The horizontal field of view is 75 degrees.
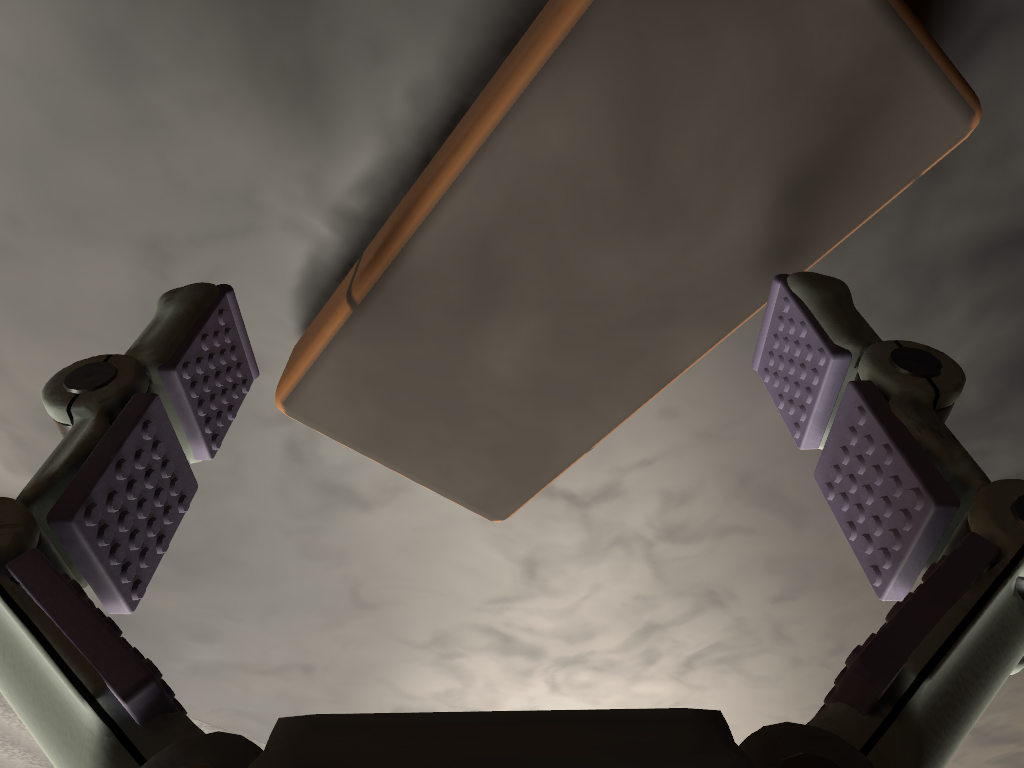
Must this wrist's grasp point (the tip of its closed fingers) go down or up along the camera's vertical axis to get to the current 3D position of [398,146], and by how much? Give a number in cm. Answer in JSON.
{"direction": "up", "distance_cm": 4.5}

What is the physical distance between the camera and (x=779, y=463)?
0.757 feet

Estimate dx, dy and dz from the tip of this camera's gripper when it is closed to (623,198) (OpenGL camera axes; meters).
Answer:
(0.025, 0.026, -0.001)

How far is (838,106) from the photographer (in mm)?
129

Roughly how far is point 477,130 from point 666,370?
2.91 inches

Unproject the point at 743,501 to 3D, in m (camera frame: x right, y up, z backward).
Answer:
(0.084, -0.043, -0.243)

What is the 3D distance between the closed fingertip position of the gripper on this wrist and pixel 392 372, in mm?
41

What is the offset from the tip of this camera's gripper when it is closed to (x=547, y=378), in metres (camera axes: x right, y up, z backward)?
(0.011, -0.011, -0.030)

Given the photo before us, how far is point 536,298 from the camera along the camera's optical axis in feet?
0.508

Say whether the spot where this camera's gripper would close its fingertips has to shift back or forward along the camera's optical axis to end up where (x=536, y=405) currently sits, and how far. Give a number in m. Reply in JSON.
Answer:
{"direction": "forward", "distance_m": 0.035}

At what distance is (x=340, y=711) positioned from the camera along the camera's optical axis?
1.105ft

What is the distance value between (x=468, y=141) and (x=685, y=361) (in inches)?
2.93

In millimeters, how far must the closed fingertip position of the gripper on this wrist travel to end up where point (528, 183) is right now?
29

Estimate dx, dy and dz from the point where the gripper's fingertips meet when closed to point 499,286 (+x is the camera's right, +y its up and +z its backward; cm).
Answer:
(-0.1, 1.0, -1.3)

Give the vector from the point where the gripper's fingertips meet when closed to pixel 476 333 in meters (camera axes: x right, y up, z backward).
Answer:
(-0.007, -0.001, -0.021)

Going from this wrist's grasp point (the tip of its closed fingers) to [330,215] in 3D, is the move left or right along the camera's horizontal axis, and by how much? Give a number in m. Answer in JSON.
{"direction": "left", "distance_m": 0.045}

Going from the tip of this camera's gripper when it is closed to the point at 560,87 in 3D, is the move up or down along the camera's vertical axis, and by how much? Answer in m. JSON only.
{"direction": "up", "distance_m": 0.043}

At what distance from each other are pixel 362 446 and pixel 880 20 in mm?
149

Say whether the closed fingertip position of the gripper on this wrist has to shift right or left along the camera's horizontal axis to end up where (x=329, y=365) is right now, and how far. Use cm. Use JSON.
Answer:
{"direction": "left", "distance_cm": 4.4}

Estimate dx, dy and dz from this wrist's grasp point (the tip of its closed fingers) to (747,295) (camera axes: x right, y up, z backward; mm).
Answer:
(56, 8, -15)
